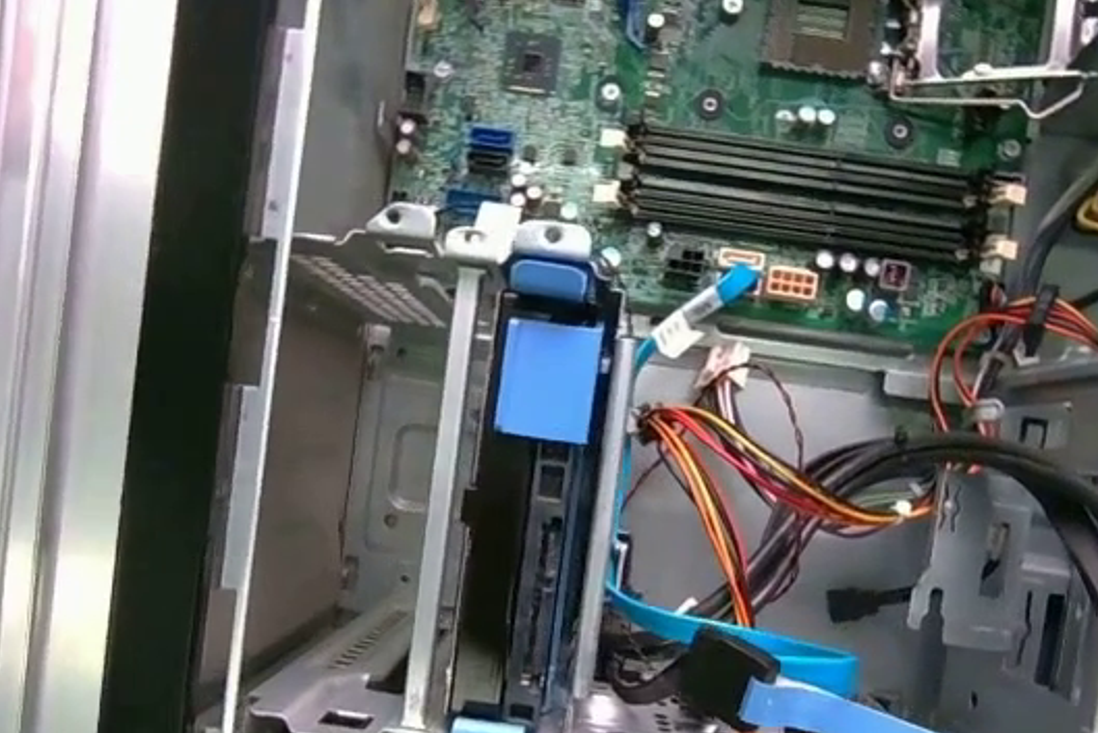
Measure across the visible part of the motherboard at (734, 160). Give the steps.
Real span ≈ 24.8 cm
Edge pixels: (393, 160), (1020, 160)
Span in the image = 1020 - 393 = 627 px
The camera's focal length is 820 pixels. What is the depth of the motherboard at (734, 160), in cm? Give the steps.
Depth = focal length * real span / span in the image = 820 * 24.8 / 627 = 32.4 cm
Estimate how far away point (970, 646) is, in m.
0.288
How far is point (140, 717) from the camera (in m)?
0.175
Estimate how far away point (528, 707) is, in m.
0.197
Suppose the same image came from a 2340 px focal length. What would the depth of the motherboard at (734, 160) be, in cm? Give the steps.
Depth = focal length * real span / span in the image = 2340 * 24.8 / 627 = 92.6 cm
